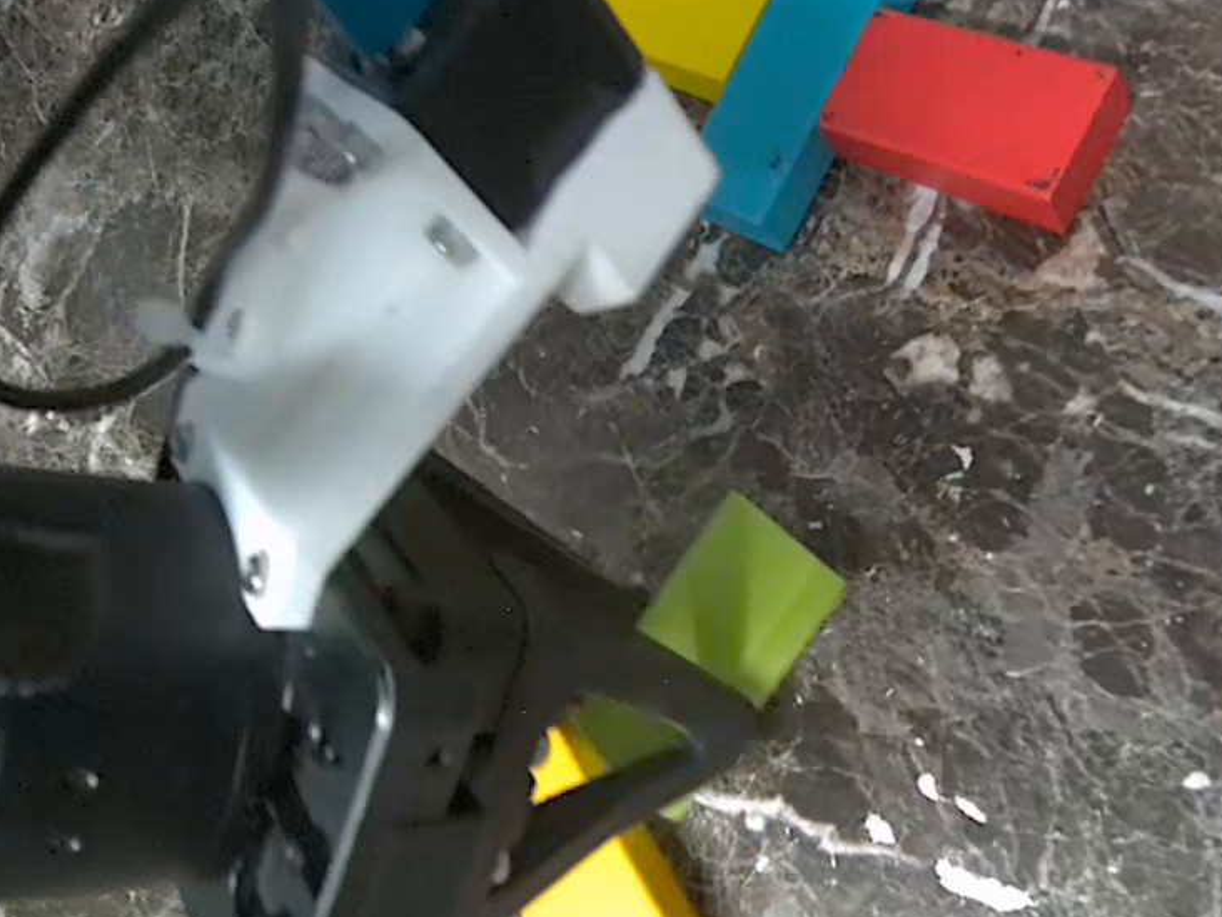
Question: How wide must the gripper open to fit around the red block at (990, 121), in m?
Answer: 0.033 metres

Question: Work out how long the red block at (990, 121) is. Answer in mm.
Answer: 61 millimetres

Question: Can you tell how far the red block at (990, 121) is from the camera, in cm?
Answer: 23.7 centimetres

